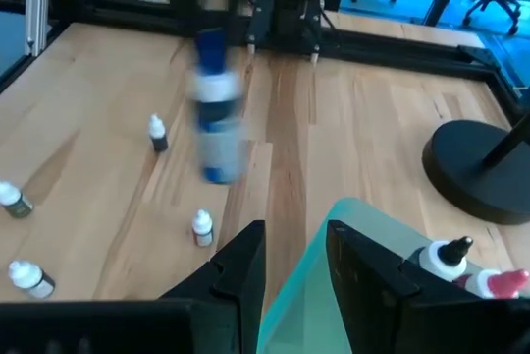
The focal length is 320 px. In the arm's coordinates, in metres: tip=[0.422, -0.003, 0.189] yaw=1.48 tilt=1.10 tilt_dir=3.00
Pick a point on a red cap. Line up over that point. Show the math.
Red cap: at (504, 283)
Spot straight below the gripper: below the image
Gap right in the image ~ 0.150 m
Gap up in the image ~ 0.027 m
Image right, in the arm's axes = (cos(yaw), sin(yaw)) = (cos(1.48), sin(1.48)) = (0.091, 0.996)
Image up, in the arm's axes = (-sin(yaw), cos(yaw)) = (-0.996, 0.091)
Move = gap right * image right + gap up * image up = 0.150 * (0.091, 0.996) + 0.027 * (-0.996, 0.091) = (-0.013, 0.152) m
Target = tip + move = (0.422, -0.003) + (-0.013, 0.152) = (0.409, 0.149) m
Length of the move = sqrt((-0.013)**2 + 0.152**2) = 0.153 m
Lined up already (within 0.02 m)? 0.153 >= 0.02, so no
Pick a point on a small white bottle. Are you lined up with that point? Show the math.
Small white bottle: at (201, 222)
Spot straight below the gripper: below the image
Gap right in the image ~ -0.058 m
Gap up in the image ~ 0.103 m
Image right, in the arm's axes = (cos(yaw), sin(yaw)) = (cos(1.48), sin(1.48)) = (0.091, 0.996)
Image up, in the arm's axes = (-sin(yaw), cos(yaw)) = (-0.996, 0.091)
Move = gap right * image right + gap up * image up = -0.058 * (0.091, 0.996) + 0.103 * (-0.996, 0.091) = (-0.108, -0.048) m
Target = tip + move = (0.422, -0.003) + (-0.108, -0.048) = (0.314, -0.051) m
Length of the move = sqrt((-0.108)**2 + (-0.048)**2) = 0.118 m
Lined up (within 0.02 m)? 0.118 >= 0.02, so no
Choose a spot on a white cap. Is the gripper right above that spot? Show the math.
White cap: at (5, 192)
Spot straight below the gripper: below the image
Gap right in the image ~ -0.235 m
Gap up in the image ~ 0.122 m
Image right, in the arm's axes = (cos(yaw), sin(yaw)) = (cos(1.48), sin(1.48)) = (0.091, 0.996)
Image up, in the arm's axes = (-sin(yaw), cos(yaw)) = (-0.996, 0.091)
Move = gap right * image right + gap up * image up = -0.235 * (0.091, 0.996) + 0.122 * (-0.996, 0.091) = (-0.143, -0.223) m
Target = tip + move = (0.422, -0.003) + (-0.143, -0.223) = (0.279, -0.226) m
Length of the move = sqrt((-0.143)**2 + (-0.223)**2) = 0.265 m
Lined up (within 0.02 m)? 0.265 >= 0.02, so no
